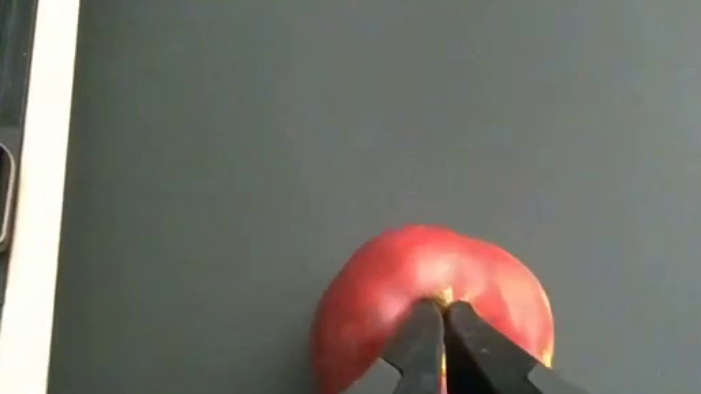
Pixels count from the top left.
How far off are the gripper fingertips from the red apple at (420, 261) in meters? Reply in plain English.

The distance separating the red apple at (420, 261) from the fingertips is 0.017 metres.

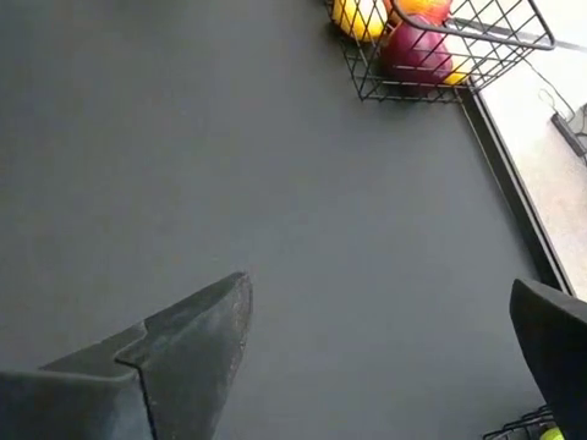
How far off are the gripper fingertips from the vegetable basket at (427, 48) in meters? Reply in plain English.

The distance separating the vegetable basket at (427, 48) from the fingertips is 0.406 metres.

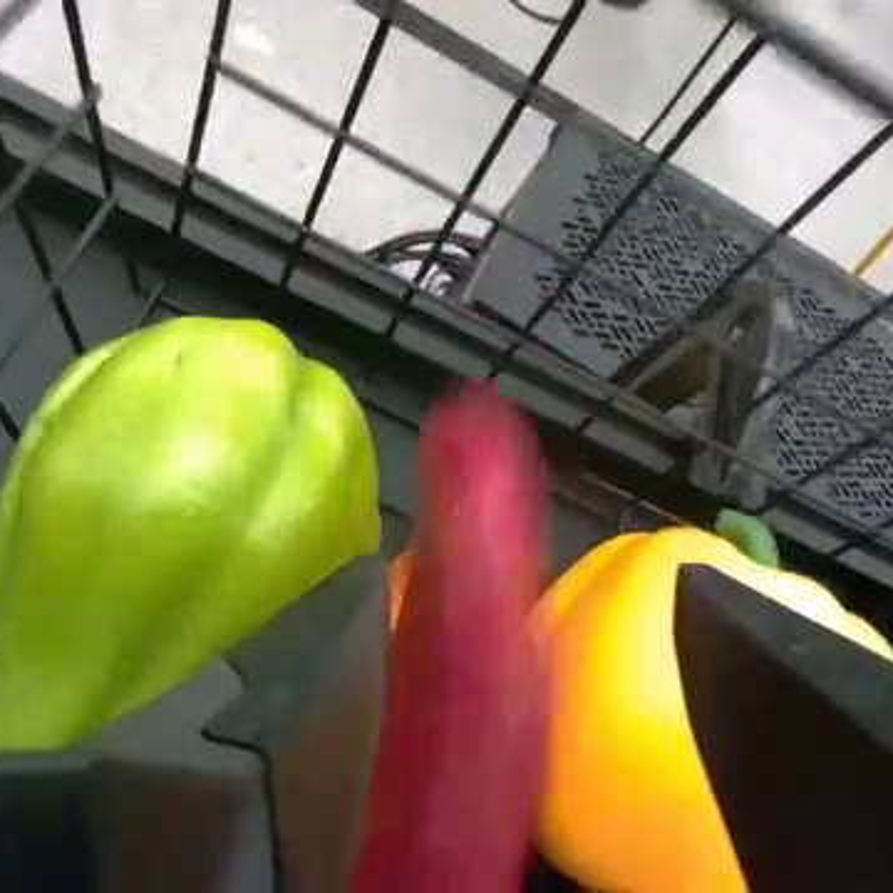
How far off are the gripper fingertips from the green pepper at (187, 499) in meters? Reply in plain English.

The distance separating the green pepper at (187, 499) from the fingertips is 0.064 metres.

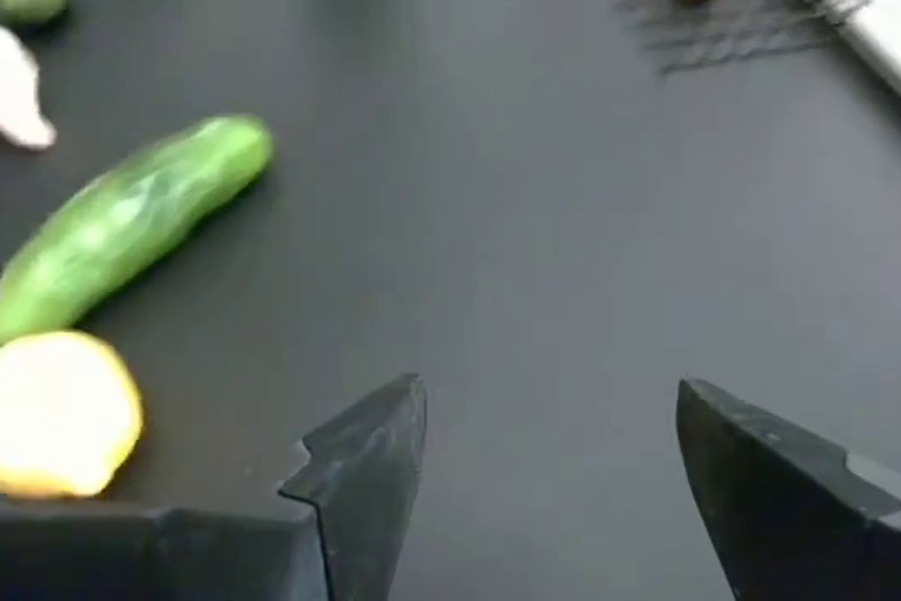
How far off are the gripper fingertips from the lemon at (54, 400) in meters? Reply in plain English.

The distance separating the lemon at (54, 400) from the fingertips is 0.207 metres.

